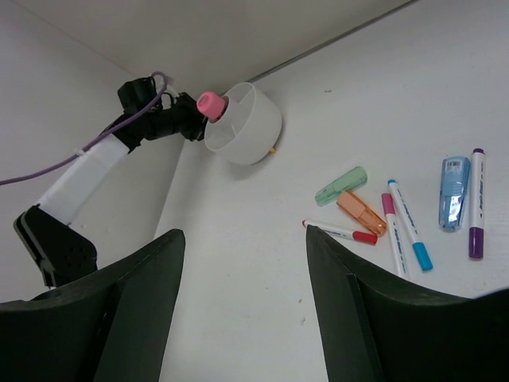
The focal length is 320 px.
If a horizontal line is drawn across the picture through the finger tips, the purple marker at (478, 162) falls above it.
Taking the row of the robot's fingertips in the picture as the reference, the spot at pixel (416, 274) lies below it.
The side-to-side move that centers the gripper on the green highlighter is 15.0cm right.
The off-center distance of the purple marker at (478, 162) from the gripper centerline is 25.1cm right.
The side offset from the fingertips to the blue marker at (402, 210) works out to 18.6cm right.
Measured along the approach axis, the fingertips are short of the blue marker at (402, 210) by 15.0cm.
